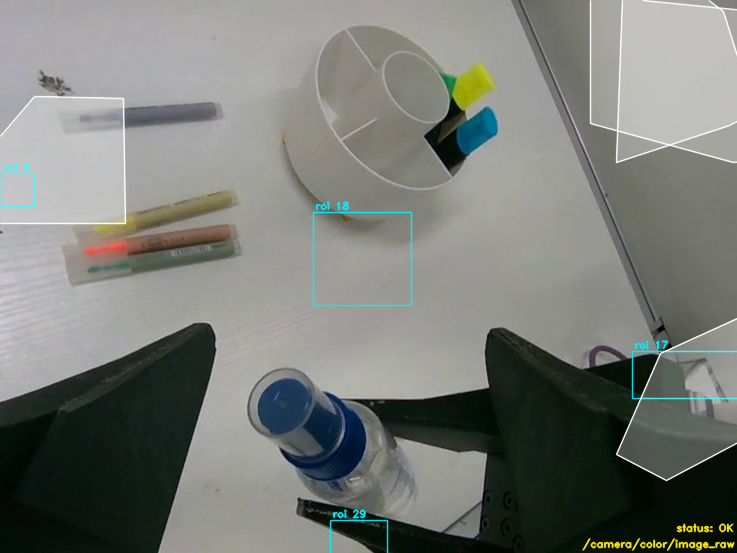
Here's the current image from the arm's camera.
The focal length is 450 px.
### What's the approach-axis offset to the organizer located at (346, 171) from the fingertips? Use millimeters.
Ignoring sideways offset, the organizer located at (346, 171) is ahead of the fingertips along the gripper's axis by 201 millimetres.

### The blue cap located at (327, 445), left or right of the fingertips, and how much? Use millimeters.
The left-right offset of the blue cap located at (327, 445) with respect to the end effector is 5 millimetres to the left.

